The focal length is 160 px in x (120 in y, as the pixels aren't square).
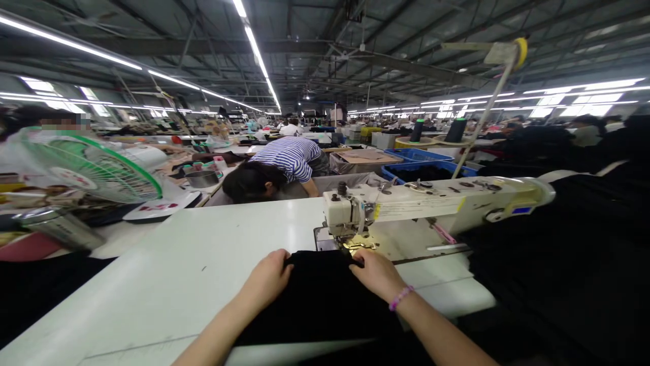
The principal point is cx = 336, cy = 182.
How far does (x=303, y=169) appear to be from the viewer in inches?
32.61

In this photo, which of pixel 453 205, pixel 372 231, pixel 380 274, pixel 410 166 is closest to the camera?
pixel 380 274

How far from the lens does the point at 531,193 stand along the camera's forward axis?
412 millimetres

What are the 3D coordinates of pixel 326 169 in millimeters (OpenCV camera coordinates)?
(-78, -130, 1211)

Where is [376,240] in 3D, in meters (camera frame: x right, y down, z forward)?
(0.116, 0.222, 0.454)

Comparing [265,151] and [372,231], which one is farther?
[265,151]

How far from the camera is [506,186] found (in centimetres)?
38.4

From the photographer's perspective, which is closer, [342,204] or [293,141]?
[342,204]

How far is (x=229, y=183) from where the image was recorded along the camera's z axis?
0.642 meters

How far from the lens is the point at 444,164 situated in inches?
64.71

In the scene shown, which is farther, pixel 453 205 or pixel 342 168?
pixel 342 168

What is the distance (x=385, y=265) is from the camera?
306 mm

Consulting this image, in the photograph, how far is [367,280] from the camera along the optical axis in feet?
0.964

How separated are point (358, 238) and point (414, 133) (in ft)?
1.817

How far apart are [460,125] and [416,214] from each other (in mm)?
520

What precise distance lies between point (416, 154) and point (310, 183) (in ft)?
5.985

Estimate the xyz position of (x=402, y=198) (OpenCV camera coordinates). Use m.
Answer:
(0.135, 0.045, 0.325)

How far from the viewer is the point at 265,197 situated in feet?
2.498

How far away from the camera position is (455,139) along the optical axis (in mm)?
612

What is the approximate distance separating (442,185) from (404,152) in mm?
1933

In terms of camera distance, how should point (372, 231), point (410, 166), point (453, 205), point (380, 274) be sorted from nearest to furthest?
1. point (380, 274)
2. point (453, 205)
3. point (372, 231)
4. point (410, 166)

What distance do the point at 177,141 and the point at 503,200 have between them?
8.840 feet

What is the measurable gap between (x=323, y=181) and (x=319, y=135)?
111.8cm
